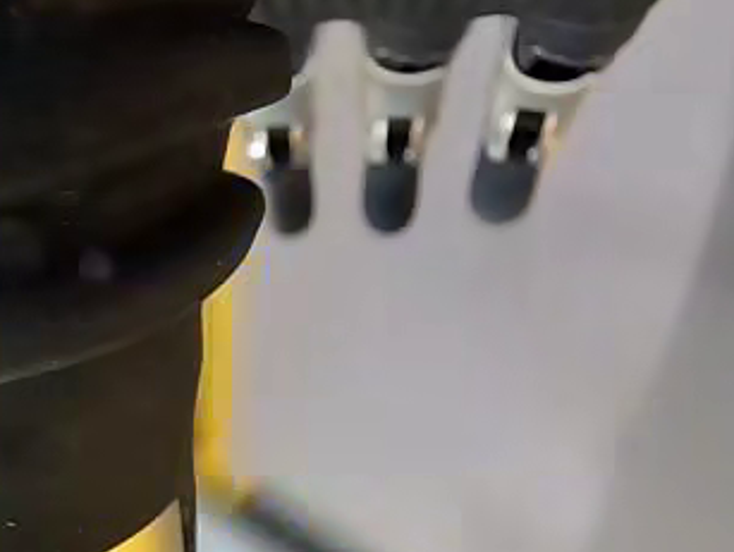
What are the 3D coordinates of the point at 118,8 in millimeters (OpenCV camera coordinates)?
(-18, -19, 50)

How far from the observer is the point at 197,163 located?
0.204ft

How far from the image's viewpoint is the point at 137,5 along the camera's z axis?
51 millimetres

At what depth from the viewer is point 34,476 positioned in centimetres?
6.2

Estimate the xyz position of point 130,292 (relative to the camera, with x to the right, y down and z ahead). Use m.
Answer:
(-0.019, 0.001, 0.057)

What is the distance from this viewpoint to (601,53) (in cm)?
11.4

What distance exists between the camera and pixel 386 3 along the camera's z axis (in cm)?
9.3

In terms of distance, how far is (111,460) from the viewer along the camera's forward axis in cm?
6.6

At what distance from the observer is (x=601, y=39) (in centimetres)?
10.6

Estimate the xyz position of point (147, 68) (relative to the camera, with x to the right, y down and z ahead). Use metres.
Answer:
(-0.016, -0.015, 0.051)

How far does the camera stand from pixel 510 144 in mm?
172

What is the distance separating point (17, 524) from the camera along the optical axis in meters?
0.06
